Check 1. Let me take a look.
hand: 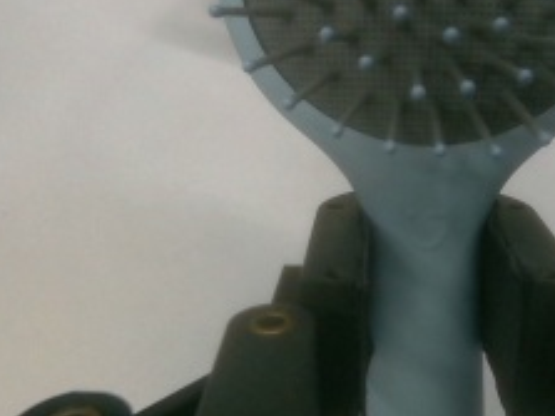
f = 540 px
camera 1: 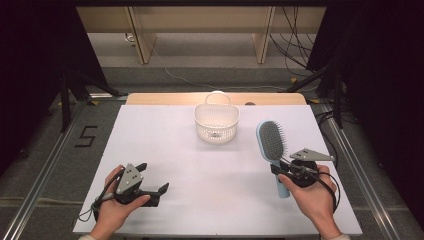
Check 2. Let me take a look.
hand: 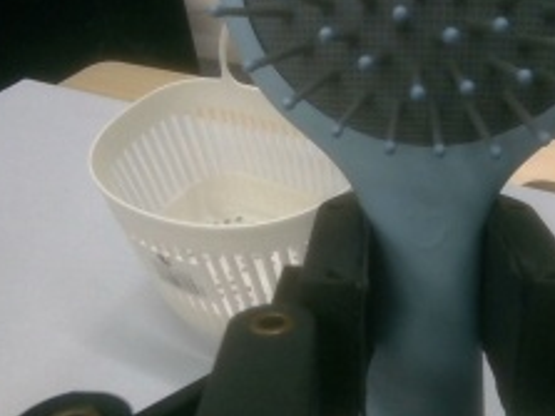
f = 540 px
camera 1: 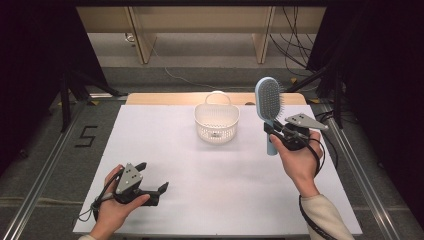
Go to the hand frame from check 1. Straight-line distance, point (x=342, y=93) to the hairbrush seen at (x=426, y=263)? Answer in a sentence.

I get 30 millimeters.

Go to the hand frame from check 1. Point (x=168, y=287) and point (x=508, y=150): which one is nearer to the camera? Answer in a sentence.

It's point (x=508, y=150).

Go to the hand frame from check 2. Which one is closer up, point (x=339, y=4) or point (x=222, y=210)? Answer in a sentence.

It looks like point (x=339, y=4) is nearer.

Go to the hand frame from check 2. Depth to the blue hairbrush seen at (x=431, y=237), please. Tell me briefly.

Maybe 85 millimeters.

